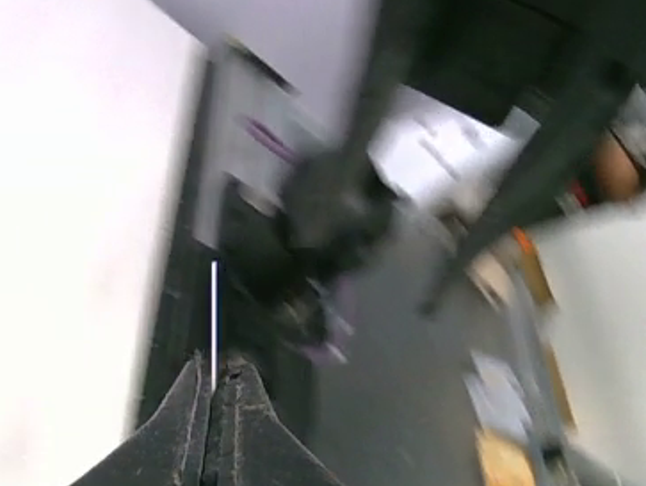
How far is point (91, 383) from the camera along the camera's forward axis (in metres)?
0.402

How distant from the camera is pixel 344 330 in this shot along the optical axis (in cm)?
63.7

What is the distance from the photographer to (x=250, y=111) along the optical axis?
710 mm

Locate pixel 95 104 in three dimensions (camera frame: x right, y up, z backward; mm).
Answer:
(-178, 108, -537)

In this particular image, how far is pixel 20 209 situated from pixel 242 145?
0.275 metres

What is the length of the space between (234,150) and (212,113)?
0.042 m

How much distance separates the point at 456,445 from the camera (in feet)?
2.250

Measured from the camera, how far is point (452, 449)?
2.218ft

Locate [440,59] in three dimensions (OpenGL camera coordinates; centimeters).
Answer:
(3.8, 6.0, -23.7)

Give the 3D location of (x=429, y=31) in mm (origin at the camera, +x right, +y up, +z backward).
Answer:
(33, 67, -231)

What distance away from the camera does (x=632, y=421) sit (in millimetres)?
2379

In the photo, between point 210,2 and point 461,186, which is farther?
point 210,2

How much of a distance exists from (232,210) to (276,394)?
165mm

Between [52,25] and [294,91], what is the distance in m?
0.309

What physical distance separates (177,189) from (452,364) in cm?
37.5

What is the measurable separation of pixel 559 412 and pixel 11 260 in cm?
77.8

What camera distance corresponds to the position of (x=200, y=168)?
613 mm

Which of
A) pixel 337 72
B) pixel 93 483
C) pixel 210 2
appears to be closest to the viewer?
pixel 93 483

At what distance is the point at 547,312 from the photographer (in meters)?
2.829

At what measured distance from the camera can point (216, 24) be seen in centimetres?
73.1

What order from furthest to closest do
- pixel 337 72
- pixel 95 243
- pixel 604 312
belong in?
pixel 604 312
pixel 337 72
pixel 95 243

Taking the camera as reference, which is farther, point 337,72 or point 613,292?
point 613,292
